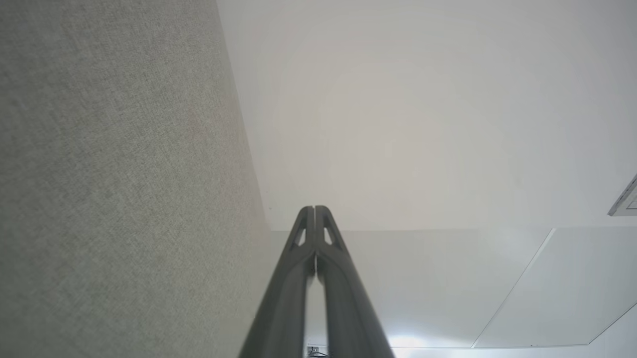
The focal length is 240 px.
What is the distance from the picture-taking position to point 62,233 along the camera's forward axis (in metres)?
0.117

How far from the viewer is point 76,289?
4.86 inches

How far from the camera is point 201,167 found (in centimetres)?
24.3

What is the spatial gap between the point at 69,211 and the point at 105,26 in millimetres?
111

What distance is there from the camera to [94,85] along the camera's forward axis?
13.4cm

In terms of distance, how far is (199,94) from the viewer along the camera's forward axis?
0.247m

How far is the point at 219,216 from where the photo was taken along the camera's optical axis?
27.7 cm

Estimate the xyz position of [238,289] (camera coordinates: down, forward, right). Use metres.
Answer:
(0.164, 0.329, -0.109)

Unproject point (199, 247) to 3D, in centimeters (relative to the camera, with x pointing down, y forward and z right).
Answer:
(7.6, 23.4, -11.5)

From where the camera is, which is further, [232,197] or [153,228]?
[232,197]

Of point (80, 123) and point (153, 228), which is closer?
point (80, 123)

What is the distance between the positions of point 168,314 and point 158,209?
8.9 centimetres

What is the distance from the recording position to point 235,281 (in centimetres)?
31.8

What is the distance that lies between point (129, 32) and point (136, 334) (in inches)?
8.23

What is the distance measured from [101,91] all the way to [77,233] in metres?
0.082

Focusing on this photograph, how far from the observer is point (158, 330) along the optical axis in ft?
0.595

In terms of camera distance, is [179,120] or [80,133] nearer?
[80,133]

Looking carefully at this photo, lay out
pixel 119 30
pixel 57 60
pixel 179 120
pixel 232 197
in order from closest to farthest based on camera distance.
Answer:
pixel 57 60, pixel 119 30, pixel 179 120, pixel 232 197

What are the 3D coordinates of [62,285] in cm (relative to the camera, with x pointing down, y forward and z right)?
(6.0, 11.7, -13.1)

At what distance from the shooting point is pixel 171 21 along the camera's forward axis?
20.5 centimetres

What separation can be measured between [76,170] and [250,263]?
294mm

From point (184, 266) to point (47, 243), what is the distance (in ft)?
0.376

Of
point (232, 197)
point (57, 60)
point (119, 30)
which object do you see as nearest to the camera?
point (57, 60)
